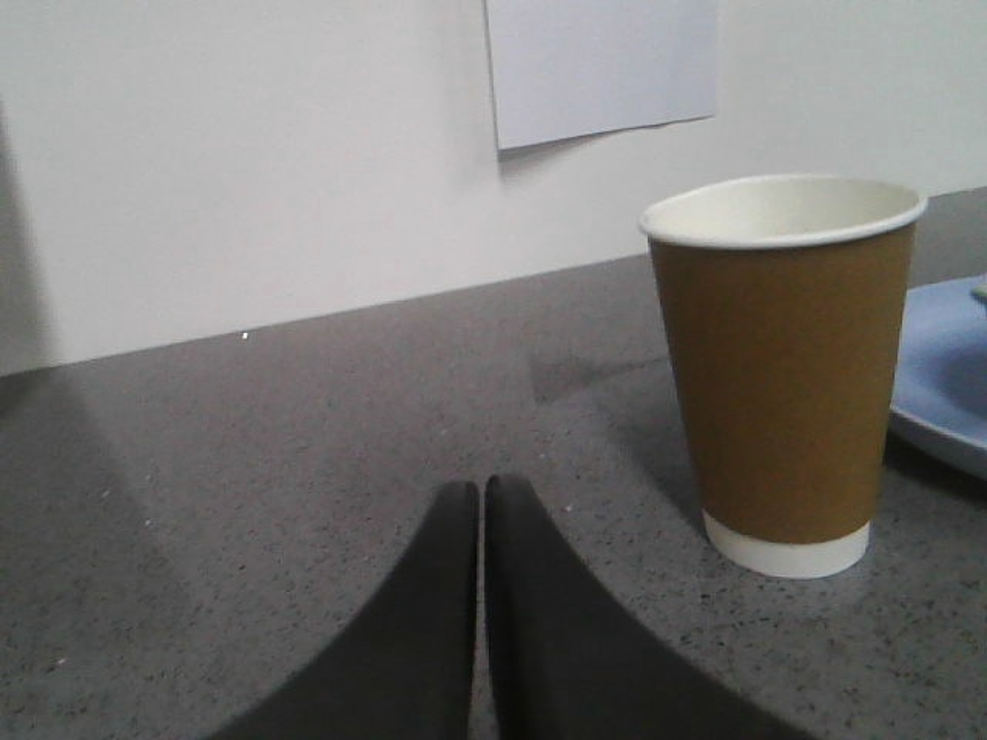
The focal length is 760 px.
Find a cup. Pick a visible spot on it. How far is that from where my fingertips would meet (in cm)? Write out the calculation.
Where the fingertips would meet: at (482, 523), depth: about 12.0 cm
Cup: at (782, 372), depth: about 23.5 cm
Ahead = object depth - fingertip depth = 23.5 - 12.0 = 11.5 cm
Right of the fingertips: about 9.2 cm
Down from the fingertips: about -1.8 cm
Straight-line distance = sqrt(ahead^2 + right^2 + down^2) = sqrt(11.5^2 + 9.2^2 + (-1.8)^2) = 14.8 cm
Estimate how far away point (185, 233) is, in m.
0.629
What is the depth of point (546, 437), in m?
0.385
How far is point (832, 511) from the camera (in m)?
0.254
